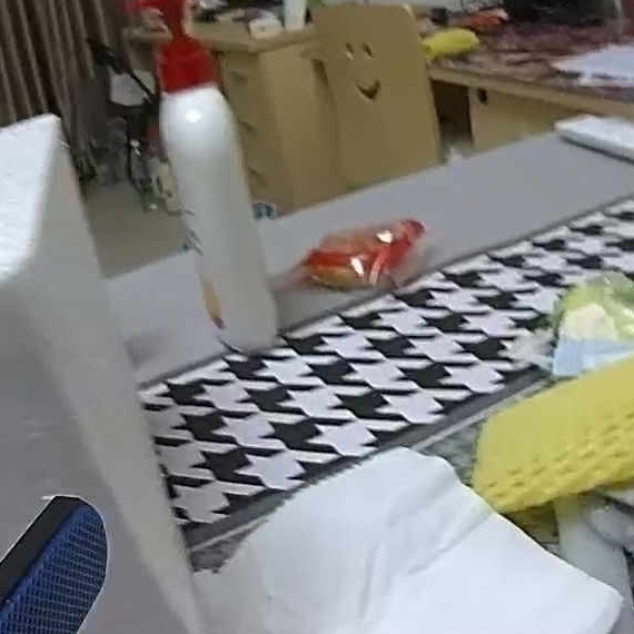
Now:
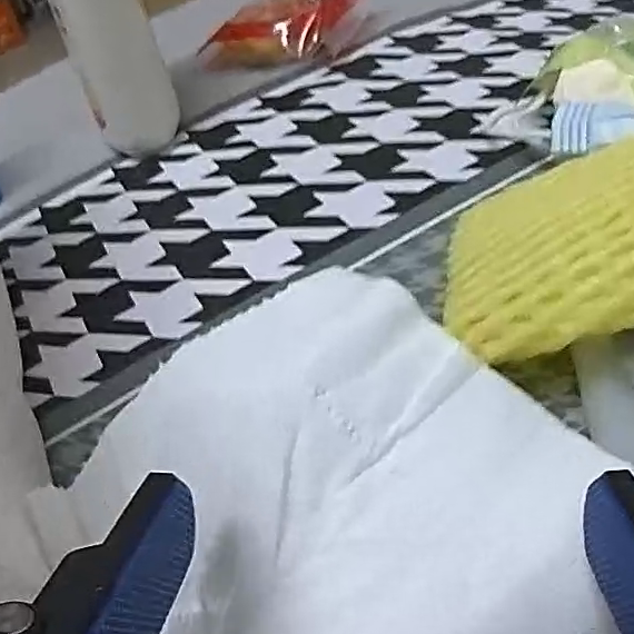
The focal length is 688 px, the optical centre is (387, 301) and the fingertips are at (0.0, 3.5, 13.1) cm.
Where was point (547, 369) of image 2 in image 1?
[538, 519]
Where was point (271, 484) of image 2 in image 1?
[358, 576]
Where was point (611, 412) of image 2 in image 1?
[576, 543]
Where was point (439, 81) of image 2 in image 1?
[478, 313]
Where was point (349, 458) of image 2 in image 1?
[409, 563]
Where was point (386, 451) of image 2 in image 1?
[433, 560]
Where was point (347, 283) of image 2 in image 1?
[411, 457]
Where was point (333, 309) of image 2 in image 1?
[401, 474]
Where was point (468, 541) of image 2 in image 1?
[480, 612]
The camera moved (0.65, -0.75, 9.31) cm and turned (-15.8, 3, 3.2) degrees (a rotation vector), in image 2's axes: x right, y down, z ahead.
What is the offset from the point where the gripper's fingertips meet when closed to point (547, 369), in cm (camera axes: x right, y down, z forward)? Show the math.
Match in image 1: (538, 519)
Lens distortion: too large to triangulate
Depth ≈ 16.0 cm
Right of the camera = (x - centre x) · depth / focal length = (547 - 387) · 16.0 / 688 = 3.7 cm
Down from the camera = (y - centre y) · depth / focal length = (369 - 301) · 16.0 / 688 = 1.6 cm
Offset = (right, down, depth) - fingertips = (3.7, 1.6, 16.0) - (0.0, 3.5, 13.1) = (3.7, -1.9, 2.9) cm
Between the fingers? no
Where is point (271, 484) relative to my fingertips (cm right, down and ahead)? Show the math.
Match in image 1: (358, 576)
Lens distortion: too large to triangulate
Depth ≈ 13.6 cm
Right of the camera ≈ -2.4 cm
Down from the camera ≈ 3.8 cm
Offset = (right, down, depth) - fingertips = (-2.4, 3.8, 13.6) - (0.0, 3.5, 13.1) = (-2.4, 0.3, 0.5) cm
Between the fingers? maybe
